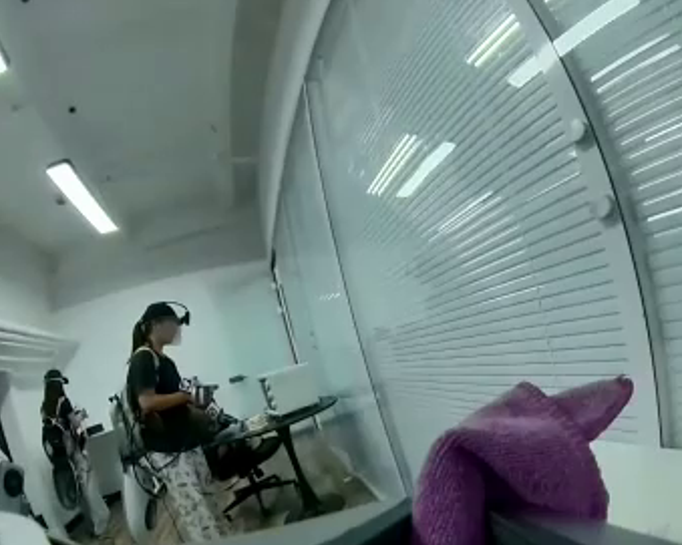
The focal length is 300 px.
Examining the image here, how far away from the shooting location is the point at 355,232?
1196mm

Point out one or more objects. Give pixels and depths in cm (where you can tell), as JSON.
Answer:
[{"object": "desk", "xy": [300, 415], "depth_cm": 170.5}, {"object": "person", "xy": [163, 381]}]

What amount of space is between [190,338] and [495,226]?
461.0 cm

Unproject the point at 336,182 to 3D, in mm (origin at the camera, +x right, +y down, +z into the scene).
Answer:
(-25, -378, 1326)

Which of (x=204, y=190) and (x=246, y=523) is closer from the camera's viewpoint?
(x=246, y=523)

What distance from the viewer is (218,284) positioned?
15.183 feet

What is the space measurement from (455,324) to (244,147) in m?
3.908

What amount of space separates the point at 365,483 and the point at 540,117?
2.456m

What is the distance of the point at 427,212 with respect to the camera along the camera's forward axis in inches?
27.83

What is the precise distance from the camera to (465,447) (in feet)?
0.244

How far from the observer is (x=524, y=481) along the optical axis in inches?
2.50

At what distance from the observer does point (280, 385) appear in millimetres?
1829

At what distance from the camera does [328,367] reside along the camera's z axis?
7.017 ft

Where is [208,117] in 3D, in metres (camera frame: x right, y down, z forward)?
(-1.434, -1.616, 3.235)

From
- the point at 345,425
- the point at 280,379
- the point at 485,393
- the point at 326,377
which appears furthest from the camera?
the point at 326,377

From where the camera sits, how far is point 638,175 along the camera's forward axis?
256 mm

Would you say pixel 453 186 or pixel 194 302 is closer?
pixel 453 186

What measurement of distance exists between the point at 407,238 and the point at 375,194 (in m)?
0.234
